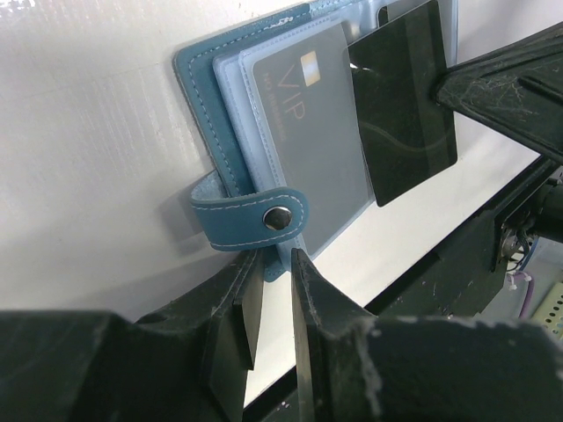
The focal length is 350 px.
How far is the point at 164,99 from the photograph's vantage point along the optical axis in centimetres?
11.3

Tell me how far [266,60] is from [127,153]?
0.057m

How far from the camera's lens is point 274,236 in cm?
12.7

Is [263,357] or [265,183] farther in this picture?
[263,357]

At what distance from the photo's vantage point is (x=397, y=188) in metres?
0.190

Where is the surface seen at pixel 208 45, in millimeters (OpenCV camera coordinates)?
(-24, -55, 113)

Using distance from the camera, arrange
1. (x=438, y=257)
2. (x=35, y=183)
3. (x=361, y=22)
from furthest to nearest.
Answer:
(x=438, y=257)
(x=361, y=22)
(x=35, y=183)

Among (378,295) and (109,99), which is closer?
(109,99)

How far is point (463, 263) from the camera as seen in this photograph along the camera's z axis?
1.027 feet

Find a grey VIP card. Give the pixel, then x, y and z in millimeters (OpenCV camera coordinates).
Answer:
(303,132), at (8, -33, 141)

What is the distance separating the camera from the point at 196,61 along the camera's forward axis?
4.41 inches

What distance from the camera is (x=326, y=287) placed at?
97 millimetres

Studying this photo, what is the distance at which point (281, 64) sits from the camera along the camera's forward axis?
12.6cm

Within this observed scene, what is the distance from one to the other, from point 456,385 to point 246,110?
11.1 cm

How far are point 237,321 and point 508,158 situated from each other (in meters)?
0.319

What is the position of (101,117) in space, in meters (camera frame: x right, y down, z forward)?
(-0.055, -0.029, 0.104)

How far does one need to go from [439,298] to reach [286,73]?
0.261 m

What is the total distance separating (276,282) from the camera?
17.2cm
